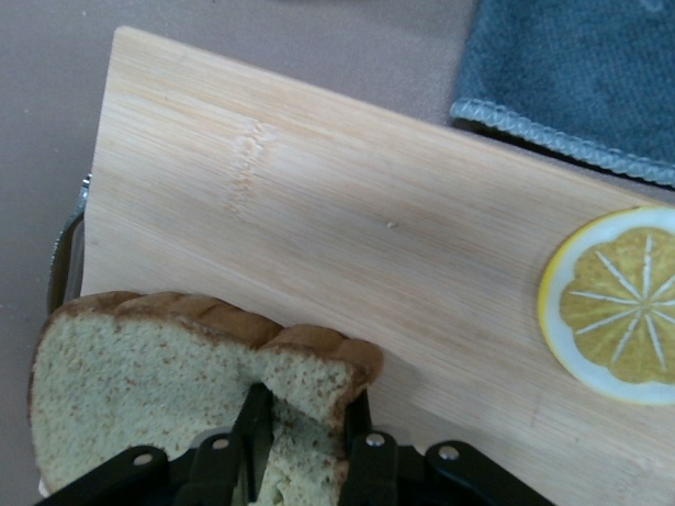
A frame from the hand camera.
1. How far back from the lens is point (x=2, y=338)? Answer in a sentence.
The estimated depth of point (x=2, y=338) from the camera is 22.6 cm.
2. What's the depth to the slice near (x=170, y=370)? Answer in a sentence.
From the viewpoint of this photo, the slice near (x=170, y=370) is 15.5 cm away.
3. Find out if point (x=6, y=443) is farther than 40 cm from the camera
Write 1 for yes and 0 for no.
0
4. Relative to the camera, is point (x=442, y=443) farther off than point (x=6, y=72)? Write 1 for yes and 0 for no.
0
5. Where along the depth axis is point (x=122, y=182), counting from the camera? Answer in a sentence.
Measured from the camera, point (x=122, y=182) is 17.2 cm away.
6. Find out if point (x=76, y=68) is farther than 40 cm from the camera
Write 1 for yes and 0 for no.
0
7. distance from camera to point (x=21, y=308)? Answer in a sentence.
In camera coordinates, point (x=21, y=308) has a depth of 21.9 cm.
